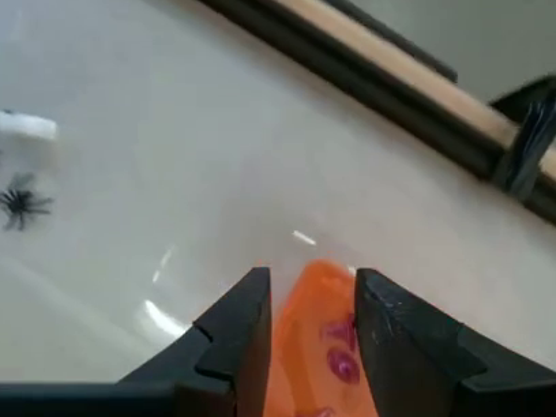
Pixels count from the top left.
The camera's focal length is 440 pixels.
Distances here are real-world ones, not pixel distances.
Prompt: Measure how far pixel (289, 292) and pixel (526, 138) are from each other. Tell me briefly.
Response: Best guess: 165 mm.

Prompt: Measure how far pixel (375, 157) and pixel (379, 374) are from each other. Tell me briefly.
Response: Best guess: 205 mm.

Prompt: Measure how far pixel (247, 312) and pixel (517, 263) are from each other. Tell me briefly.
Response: Best guess: 254 mm.

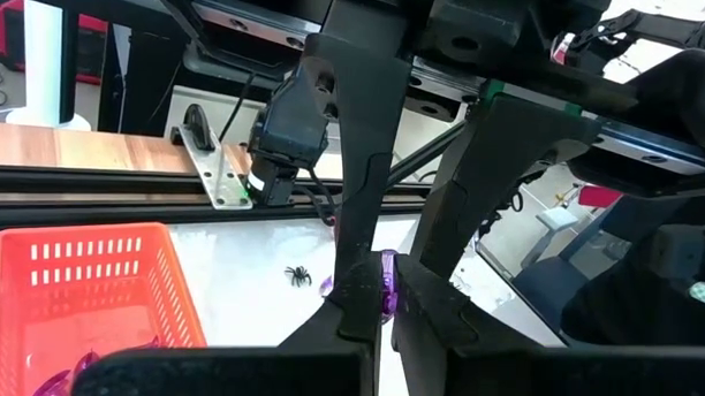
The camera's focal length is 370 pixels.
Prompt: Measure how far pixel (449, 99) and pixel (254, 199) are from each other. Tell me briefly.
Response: Best guess: 391 mm.

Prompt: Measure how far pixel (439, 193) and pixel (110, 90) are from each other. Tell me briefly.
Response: Best guess: 1215 mm.

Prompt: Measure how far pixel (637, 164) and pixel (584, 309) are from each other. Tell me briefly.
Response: Best guess: 572 mm.

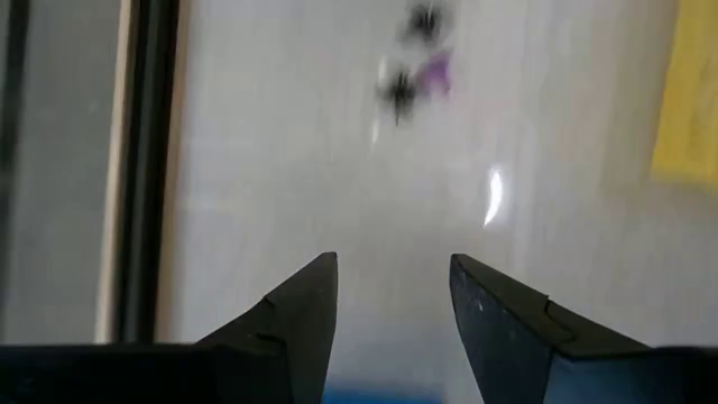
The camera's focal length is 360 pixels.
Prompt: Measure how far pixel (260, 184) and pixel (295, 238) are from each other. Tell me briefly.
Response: Best guess: 41 mm.

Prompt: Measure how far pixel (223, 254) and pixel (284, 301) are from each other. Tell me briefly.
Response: Best guess: 177 mm.

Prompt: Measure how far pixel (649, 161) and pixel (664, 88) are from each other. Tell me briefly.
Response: Best guess: 41 mm.

